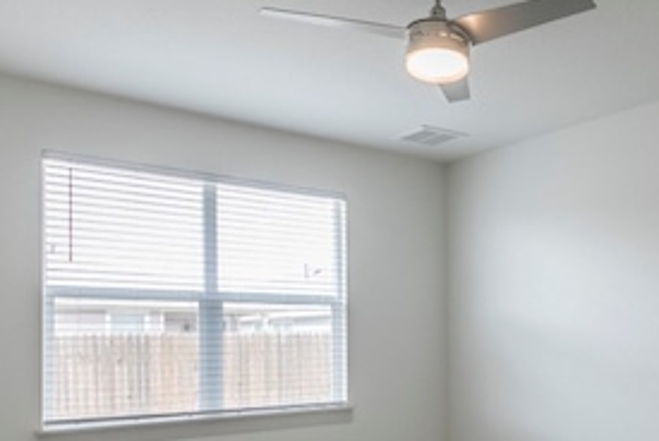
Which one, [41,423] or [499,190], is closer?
[41,423]

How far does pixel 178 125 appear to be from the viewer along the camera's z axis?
4.65m

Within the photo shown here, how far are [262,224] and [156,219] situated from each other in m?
0.63

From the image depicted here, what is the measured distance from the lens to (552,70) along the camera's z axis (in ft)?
12.0

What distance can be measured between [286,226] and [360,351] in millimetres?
938

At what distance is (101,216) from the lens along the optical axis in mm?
4408

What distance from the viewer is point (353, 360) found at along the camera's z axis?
5041mm

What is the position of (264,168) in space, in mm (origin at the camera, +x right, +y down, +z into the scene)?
(-355, -293, 4901)

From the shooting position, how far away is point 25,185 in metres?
4.21

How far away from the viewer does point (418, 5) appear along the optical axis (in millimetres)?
3071

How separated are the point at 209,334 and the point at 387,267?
1.28 meters

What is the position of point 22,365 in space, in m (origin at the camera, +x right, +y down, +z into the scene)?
(-1.45, 0.73, 4.08)

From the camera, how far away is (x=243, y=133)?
4.86m

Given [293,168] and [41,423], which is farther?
[293,168]

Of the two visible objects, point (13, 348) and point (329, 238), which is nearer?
point (13, 348)

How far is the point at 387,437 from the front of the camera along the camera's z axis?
506cm

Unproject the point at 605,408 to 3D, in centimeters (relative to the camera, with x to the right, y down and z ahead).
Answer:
(158, 108, 410)

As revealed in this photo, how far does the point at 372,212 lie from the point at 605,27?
2406 millimetres

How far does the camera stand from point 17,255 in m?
4.15

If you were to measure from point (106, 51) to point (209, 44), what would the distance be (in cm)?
49

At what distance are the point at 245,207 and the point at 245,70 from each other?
1140 mm
